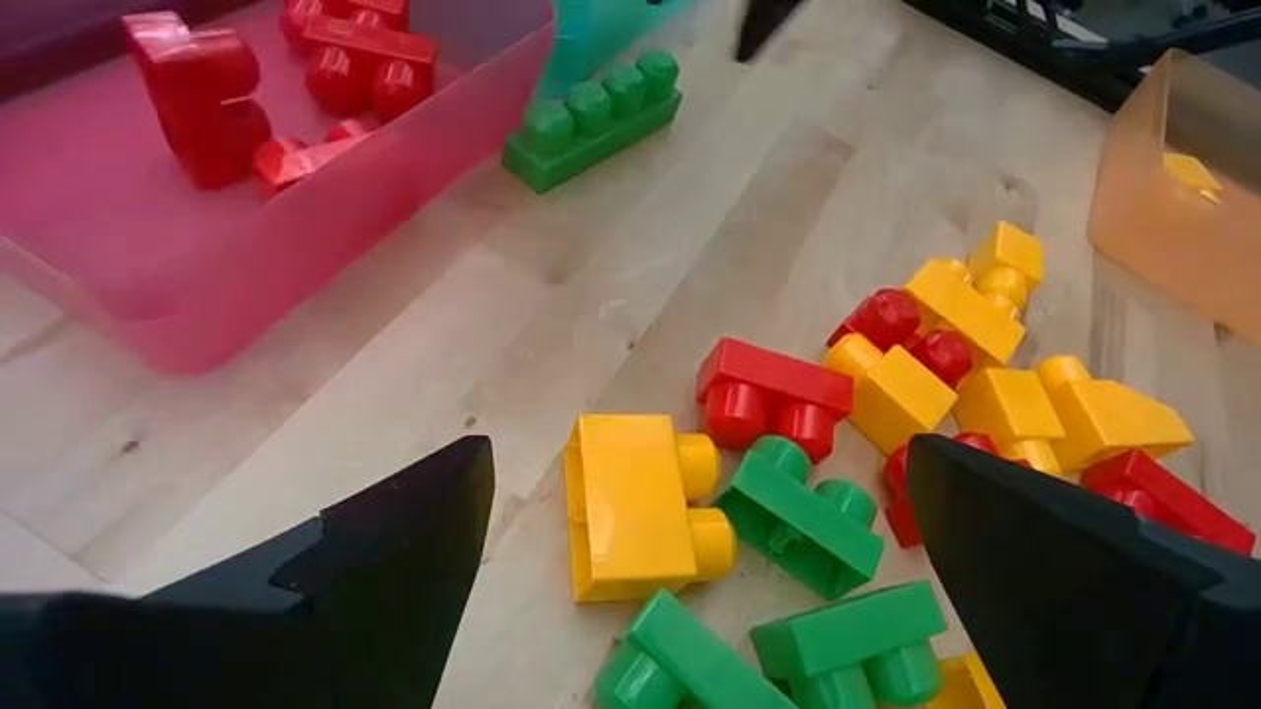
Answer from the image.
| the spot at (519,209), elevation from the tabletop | 0 cm. |
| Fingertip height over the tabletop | 15 cm. |
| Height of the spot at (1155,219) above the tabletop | 4 cm. |
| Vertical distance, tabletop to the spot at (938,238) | 0 cm. |
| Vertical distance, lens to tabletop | 25 cm. |
